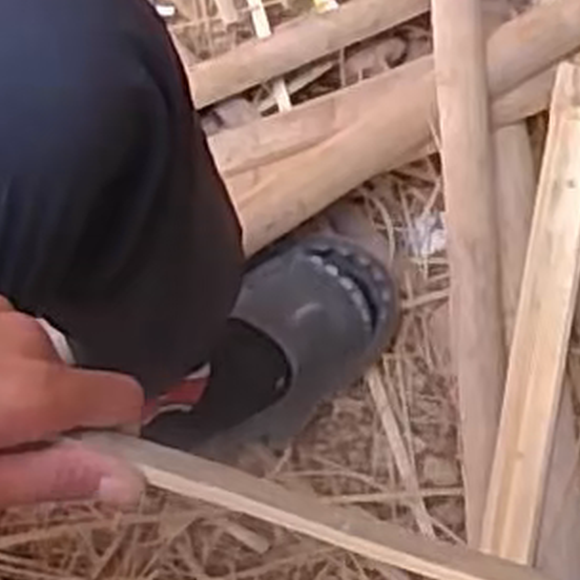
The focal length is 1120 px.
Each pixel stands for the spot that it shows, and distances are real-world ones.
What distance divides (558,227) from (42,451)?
588mm

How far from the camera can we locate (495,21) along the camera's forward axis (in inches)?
39.41

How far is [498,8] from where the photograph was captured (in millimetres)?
1025

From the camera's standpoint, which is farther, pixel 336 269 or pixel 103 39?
pixel 336 269

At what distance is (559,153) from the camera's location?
909 millimetres

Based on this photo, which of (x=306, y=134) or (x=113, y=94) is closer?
(x=113, y=94)

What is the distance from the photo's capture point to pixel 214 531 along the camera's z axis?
927 millimetres

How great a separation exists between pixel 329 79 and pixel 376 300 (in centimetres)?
21.9

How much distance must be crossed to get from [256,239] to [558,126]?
0.258 metres

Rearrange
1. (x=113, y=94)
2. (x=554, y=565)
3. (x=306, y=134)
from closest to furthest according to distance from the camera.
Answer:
1. (x=113, y=94)
2. (x=554, y=565)
3. (x=306, y=134)

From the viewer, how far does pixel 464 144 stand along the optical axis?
37.49 inches

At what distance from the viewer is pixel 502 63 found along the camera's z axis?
974 mm

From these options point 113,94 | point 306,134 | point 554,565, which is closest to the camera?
point 113,94

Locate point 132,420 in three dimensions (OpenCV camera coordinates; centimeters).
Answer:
(-6.2, 5.2, 43.5)

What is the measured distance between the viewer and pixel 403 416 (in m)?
0.977

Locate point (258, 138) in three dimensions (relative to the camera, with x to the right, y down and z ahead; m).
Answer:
(-0.027, -0.126, 0.957)

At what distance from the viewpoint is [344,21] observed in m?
1.014

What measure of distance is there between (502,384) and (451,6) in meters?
0.313

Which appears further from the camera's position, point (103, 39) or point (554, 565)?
point (554, 565)

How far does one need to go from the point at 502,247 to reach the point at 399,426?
0.588ft

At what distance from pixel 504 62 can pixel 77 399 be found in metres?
0.660

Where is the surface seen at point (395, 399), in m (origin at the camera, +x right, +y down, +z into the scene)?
(0.092, 0.097, 0.984)

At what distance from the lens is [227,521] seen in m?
0.935
